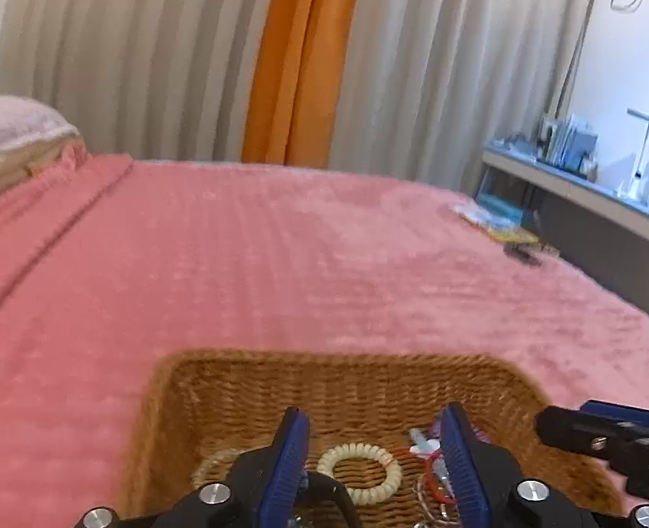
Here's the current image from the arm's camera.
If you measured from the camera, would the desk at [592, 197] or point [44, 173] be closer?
point [44, 173]
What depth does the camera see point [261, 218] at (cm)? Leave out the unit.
76.4
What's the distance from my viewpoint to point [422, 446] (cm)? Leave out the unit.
24.9
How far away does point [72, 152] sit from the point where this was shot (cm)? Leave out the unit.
98.6
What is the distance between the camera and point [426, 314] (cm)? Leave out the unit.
49.8
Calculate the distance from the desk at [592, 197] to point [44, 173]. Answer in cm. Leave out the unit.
182.9
